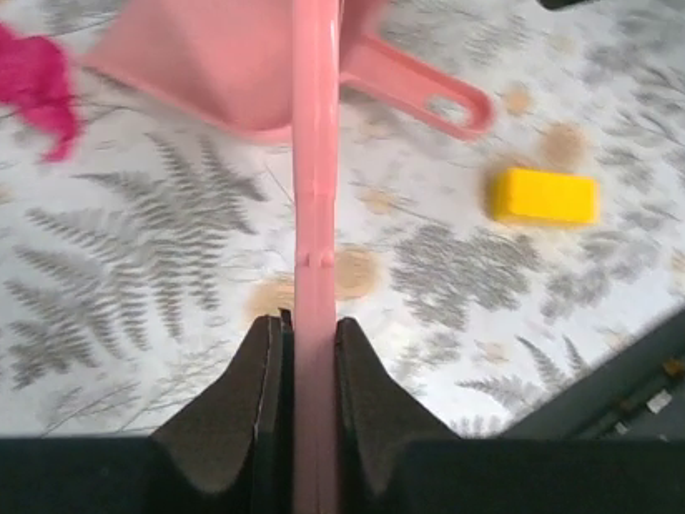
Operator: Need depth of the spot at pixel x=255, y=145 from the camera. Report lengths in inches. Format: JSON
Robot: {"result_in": 15.2}
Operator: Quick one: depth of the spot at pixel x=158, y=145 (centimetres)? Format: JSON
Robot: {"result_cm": 37.6}
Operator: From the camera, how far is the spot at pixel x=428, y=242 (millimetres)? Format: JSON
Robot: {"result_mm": 398}
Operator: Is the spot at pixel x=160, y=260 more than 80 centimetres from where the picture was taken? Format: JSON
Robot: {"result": false}
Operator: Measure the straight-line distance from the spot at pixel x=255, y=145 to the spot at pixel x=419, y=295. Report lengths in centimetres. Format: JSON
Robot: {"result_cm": 12.1}
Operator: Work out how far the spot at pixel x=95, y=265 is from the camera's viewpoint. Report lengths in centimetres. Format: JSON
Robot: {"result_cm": 36.3}
